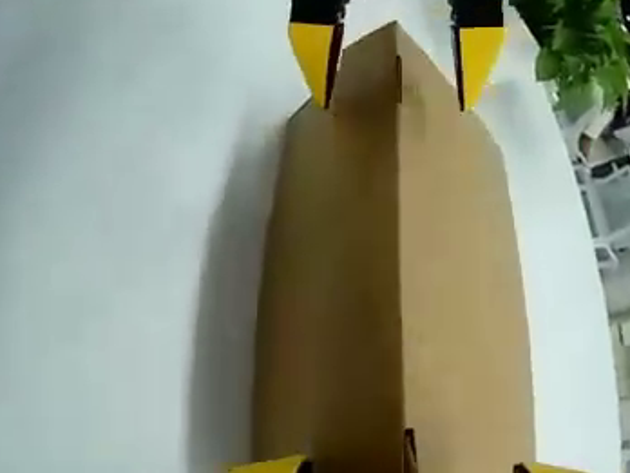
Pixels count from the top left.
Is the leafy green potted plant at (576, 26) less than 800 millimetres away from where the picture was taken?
Yes
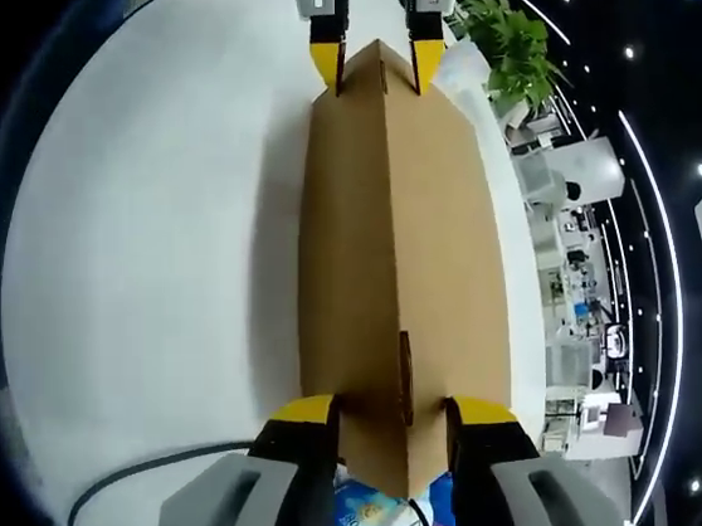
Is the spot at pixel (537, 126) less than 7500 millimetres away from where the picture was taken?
Yes
